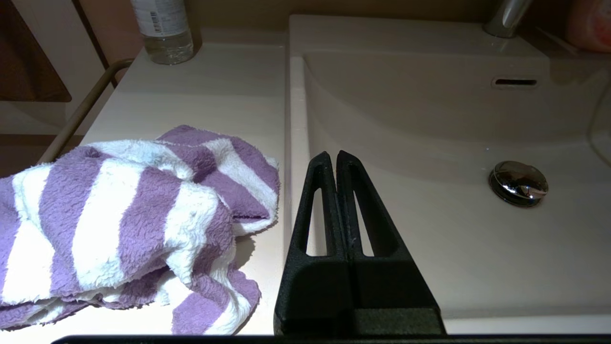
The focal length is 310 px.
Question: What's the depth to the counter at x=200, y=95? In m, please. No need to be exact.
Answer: About 0.39 m.

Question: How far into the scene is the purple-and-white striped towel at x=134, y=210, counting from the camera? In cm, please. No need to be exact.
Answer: About 18 cm from the camera.

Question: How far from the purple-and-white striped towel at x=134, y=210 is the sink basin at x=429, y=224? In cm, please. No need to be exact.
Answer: 28 cm

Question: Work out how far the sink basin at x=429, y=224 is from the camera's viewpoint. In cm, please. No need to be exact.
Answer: Looks like 33 cm.

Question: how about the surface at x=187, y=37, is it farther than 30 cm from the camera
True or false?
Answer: true

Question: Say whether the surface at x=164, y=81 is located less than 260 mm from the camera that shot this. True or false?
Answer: false

